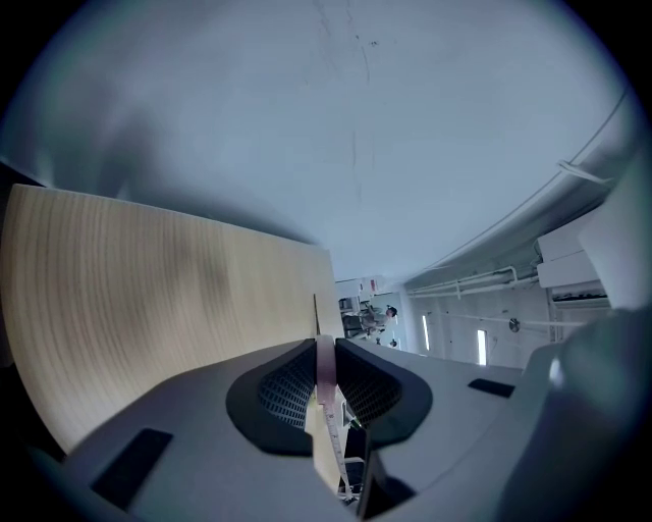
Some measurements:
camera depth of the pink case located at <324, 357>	0.099 m
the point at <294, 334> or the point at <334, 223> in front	the point at <294, 334>
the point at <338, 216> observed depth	0.647 m
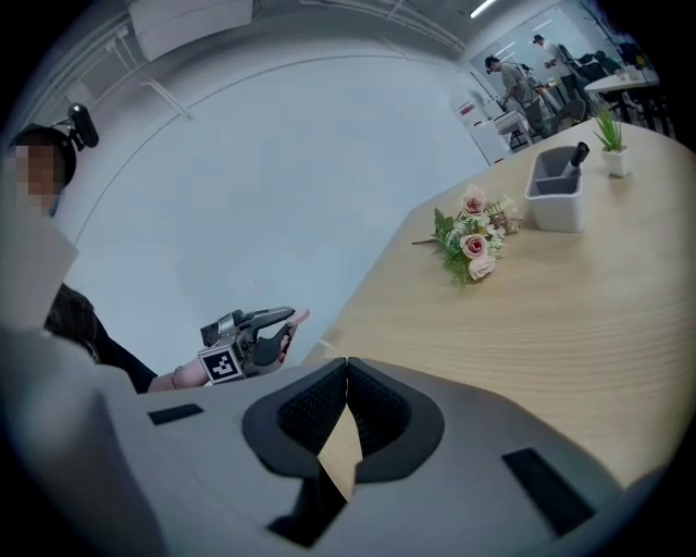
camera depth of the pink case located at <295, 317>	0.306 m
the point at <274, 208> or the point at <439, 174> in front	the point at <274, 208>
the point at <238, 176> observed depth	0.610 m
